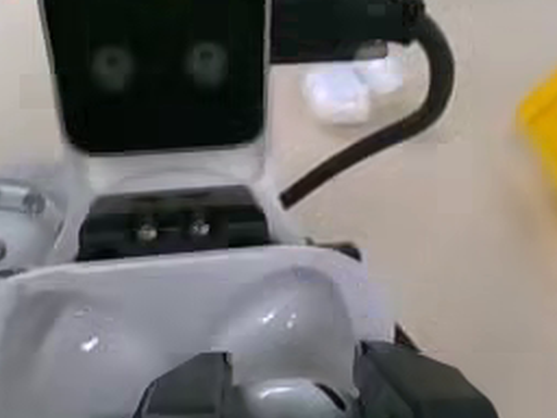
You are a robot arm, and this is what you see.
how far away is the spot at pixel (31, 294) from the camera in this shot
10.7 centimeters

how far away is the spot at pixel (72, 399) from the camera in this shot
10.7 centimeters

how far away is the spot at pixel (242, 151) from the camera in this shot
17.7 centimeters

